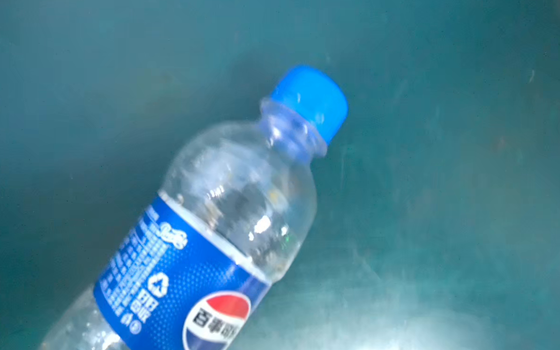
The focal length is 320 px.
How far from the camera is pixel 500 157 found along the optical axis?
173 millimetres

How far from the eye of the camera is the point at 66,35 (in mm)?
151

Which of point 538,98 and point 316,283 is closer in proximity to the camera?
point 316,283

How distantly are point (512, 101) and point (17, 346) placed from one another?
0.266m

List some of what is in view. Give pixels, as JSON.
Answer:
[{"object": "clear plastic bottle", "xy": [198, 260]}]

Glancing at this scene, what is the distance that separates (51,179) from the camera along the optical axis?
0.142m

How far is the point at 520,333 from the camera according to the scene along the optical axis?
166 mm

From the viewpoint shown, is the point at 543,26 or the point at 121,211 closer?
the point at 121,211

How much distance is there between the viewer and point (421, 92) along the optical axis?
0.171 meters

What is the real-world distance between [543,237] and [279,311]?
13.1 centimetres

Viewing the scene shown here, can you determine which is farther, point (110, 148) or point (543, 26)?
point (543, 26)

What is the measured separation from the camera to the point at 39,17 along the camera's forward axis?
0.150 meters

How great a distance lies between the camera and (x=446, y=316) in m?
0.162

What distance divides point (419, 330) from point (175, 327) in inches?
4.74

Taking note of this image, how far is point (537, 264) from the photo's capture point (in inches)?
6.72

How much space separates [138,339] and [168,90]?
4.29 inches

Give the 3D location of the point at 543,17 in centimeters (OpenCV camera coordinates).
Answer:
(12.6, -7.1, 18.3)

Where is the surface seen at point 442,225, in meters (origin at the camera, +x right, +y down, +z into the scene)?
(0.076, 0.023, 0.166)
